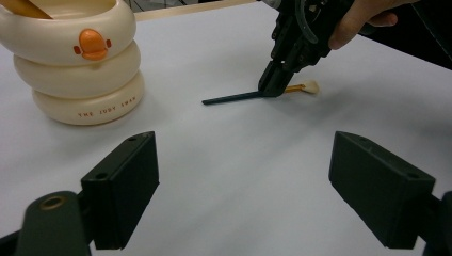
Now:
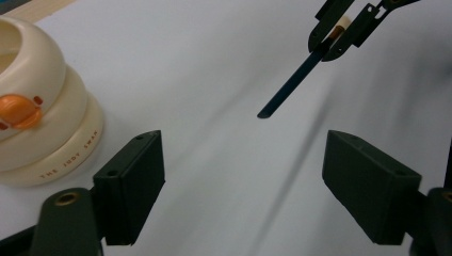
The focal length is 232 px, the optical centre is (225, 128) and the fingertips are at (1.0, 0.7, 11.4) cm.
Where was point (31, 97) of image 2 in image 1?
[105, 39]
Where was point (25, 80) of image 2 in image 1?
[105, 27]
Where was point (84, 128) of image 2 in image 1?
[127, 91]
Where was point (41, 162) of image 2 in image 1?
[83, 103]
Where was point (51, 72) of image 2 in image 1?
[124, 31]
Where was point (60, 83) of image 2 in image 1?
[126, 44]
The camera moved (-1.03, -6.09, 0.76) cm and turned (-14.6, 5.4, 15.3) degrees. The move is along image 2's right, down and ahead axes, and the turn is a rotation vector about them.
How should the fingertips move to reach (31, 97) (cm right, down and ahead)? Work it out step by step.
Match in image 1: (105, 39)
Lens distortion: small
Corrected for the turn = (105, 39) rotated by (14.6, -5.4, -15.3) degrees = (25, 2)
Disparity in y = 2 − 97 = -95 px
Pixels from centre = 2 − 128 = -126 px
Depth = (focal length × move down − pixels from centre × move ahead) / disparity = (232 × (-6.09) − (-126) × 0.76) / (-95) = (-1412.88 − (-95.76)) / (-95) = -1317.12 / (-95) = 13.9 cm
Right of the camera ≈ -11.8 cm
Down from the camera ≈ -1.8 cm
From the fingertips = (right, down, depth) − fingertips = (-11.8, -1.8, 13.9) − (1.0, 0.7, 11.4) = (-12.8, -2.5, 2.5) cm
Would closing now pinch that exact spot? no
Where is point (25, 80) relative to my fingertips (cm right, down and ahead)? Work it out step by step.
Match in image 1: (105, 27)
Lens distortion: small
Corrected for the turn = (105, 27) rotated by (14.6, -5.4, -15.3) degrees = (18, -14)
Disparity in y = -14 − 80 = -94 px
Pixels from centre = -14 − 128 = -142 px
Depth = (focal length × move down − pixels from centre × move ahead) / disparity = (232 × (-6.09) − (-142) × 0.76) / (-94) = (-1412.88 − (-107.92)) / (-94) = -1304.96 / (-94) = 13.9 cm
Right of the camera ≈ -12.2 cm
Down from the camera ≈ -2.9 cm
From the fingertips = (right, down, depth) − fingertips = (-12.2, -2.9, 13.9) − (1.0, 0.7, 11.4) = (-13.2, -3.6, 2.5) cm
Would closing now pinch that exact spot? no
